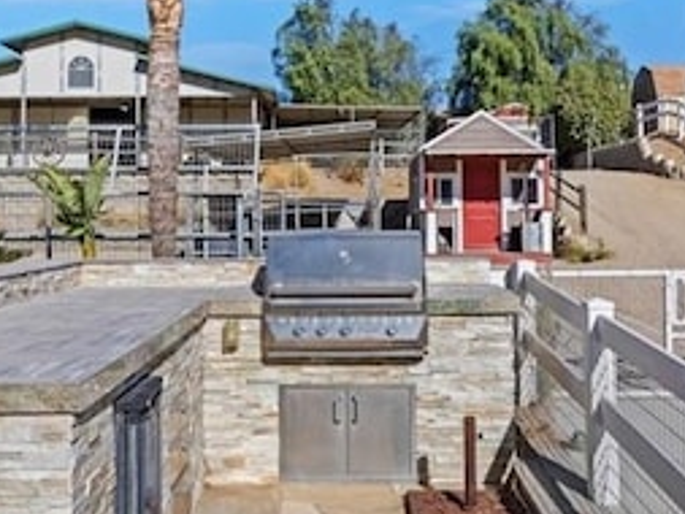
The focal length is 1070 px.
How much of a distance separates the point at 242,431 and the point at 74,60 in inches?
931

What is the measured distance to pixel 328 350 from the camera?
23.9ft

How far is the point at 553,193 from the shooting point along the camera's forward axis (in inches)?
824

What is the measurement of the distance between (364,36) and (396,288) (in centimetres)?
4851

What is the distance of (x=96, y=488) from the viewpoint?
410 centimetres

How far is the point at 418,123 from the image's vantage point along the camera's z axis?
83.1 ft

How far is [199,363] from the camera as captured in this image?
7.07 meters

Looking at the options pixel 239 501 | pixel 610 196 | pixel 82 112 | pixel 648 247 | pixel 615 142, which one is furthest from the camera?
pixel 615 142

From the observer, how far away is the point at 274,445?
7315 mm

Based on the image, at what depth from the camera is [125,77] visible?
96.1ft

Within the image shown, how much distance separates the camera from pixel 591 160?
3356 centimetres

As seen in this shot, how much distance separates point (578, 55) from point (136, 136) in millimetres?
29221

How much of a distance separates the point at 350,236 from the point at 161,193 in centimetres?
336

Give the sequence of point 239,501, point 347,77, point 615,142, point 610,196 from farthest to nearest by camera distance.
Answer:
point 347,77 → point 615,142 → point 610,196 → point 239,501

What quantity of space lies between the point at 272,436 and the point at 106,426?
315 cm

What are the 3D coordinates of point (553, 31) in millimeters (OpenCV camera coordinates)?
(8930, -9556, 44606)

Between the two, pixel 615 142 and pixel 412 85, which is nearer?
pixel 615 142

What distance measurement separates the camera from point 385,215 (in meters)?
25.7

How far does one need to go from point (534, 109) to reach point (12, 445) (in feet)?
122

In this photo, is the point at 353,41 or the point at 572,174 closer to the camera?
the point at 572,174

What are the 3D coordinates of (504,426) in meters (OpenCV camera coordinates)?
(1.10, 1.13, 7.38)

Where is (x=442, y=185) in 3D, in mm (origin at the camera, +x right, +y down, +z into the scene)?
(2051, -1483, 21924)

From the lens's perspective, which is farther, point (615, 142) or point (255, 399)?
point (615, 142)
